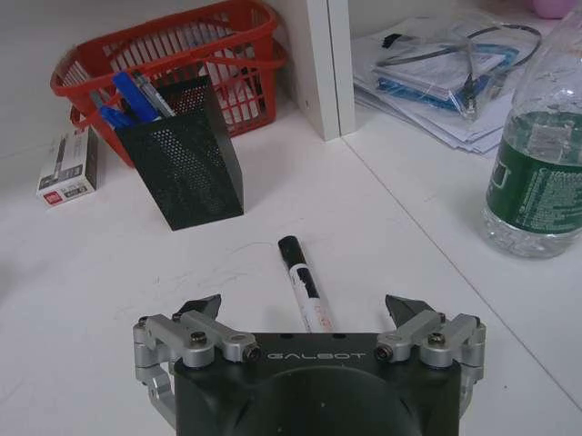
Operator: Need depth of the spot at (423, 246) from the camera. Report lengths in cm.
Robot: It's 27.2 cm away.
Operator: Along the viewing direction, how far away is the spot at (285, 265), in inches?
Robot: Roughly 11.2 in from the viewpoint.
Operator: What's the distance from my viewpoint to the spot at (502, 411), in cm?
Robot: Depth: 18.6 cm.
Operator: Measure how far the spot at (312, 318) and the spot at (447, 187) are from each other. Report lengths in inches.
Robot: Around 6.9 in.
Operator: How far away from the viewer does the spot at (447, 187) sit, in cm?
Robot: I'd estimate 31.2 cm.
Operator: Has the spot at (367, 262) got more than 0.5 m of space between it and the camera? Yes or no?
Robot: No.
